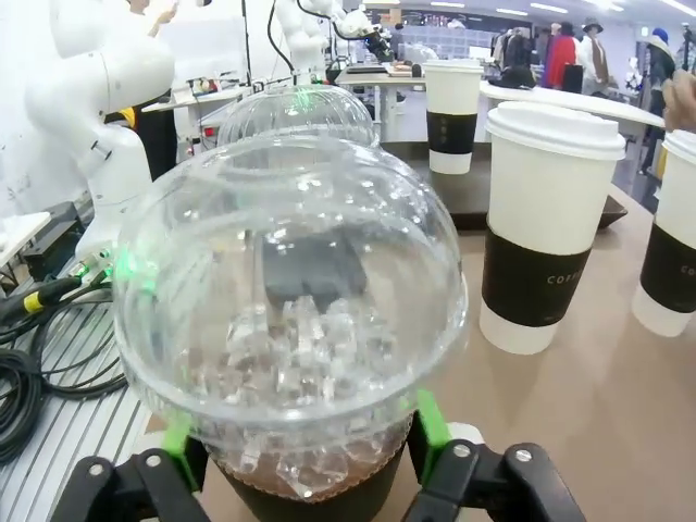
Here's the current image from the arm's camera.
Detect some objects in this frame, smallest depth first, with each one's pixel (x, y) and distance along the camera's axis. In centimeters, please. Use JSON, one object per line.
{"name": "white paper coffee cup", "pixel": [552, 170], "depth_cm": 18.6}
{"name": "white paper coffee cup", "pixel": [665, 299], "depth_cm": 25.1}
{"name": "white paper coffee cup", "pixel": [452, 86], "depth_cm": 48.1}
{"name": "dark brown tray", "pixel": [467, 197], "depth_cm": 49.7}

